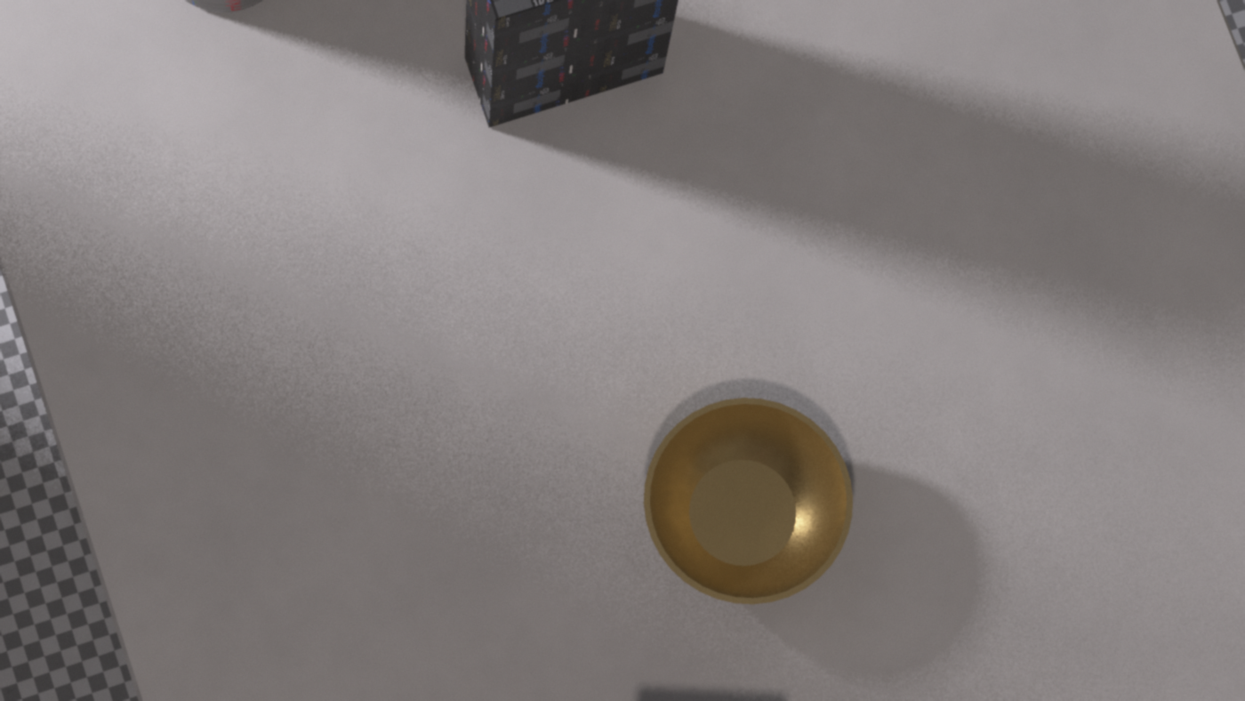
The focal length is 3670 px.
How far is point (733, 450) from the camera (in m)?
1.76
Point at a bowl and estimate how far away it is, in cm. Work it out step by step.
Location: (748, 501)
Edge pixels: (644, 500), (852, 500)
Span in pixels = 852 - 644 = 208 px
Actual span ~ 9.8 cm
Depth = focal length * actual span / span in pixels = 3670 * 9.8 / 208 = 172.9 cm
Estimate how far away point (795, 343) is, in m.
1.78
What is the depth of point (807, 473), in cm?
175.7
